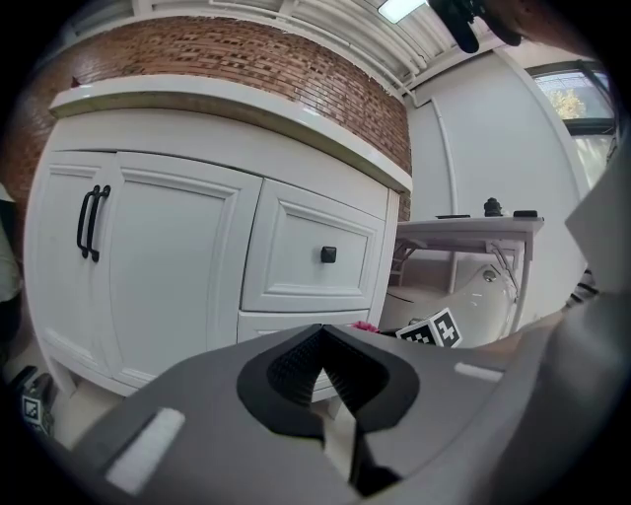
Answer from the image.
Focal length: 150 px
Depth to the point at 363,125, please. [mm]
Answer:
The point at 363,125 sits about 905 millimeters away.
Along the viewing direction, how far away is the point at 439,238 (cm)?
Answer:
Around 57.5 centimeters.
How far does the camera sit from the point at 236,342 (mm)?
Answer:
About 217 millimeters from the camera.
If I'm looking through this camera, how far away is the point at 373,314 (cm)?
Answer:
Roughly 35.6 centimeters from the viewpoint.
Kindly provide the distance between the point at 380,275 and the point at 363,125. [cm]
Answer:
Around 117.5 centimeters.
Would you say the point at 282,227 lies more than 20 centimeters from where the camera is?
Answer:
Yes
